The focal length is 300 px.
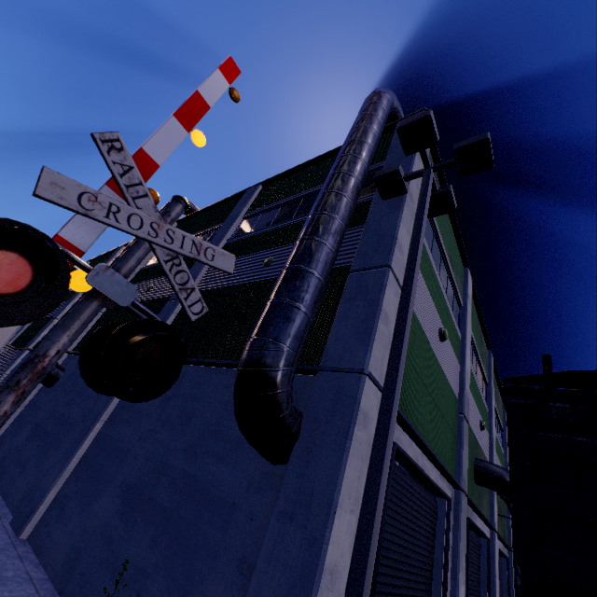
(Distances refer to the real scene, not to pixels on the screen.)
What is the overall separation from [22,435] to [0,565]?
24.2ft

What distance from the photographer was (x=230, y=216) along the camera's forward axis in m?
14.3

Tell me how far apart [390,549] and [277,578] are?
11.8 feet

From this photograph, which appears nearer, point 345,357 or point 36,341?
point 345,357

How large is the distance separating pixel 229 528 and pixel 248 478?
2.41 feet

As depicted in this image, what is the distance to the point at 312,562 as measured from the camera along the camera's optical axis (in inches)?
146

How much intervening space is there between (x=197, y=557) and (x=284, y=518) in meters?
1.83

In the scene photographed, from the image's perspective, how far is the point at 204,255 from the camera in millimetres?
3461

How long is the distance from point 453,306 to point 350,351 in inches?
373

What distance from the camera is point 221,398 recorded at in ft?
22.3

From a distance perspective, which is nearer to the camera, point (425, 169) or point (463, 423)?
point (425, 169)

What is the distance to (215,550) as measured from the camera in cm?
465

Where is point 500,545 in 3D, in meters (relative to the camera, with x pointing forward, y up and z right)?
(16.84, -13.92, 11.40)

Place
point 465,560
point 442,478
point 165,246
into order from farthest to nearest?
point 465,560
point 442,478
point 165,246

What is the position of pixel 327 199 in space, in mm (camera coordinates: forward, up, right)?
(6941, 2310, 683)

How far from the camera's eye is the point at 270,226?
11539mm

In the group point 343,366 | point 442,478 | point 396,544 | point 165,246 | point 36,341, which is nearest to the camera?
point 165,246

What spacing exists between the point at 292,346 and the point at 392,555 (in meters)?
5.13

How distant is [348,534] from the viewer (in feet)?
13.6

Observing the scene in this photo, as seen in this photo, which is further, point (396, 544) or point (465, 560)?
point (465, 560)

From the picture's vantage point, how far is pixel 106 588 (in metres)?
4.94

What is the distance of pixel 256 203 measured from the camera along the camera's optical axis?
46.6 ft

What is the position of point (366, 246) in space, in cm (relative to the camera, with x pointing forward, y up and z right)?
(718, 124, 163)
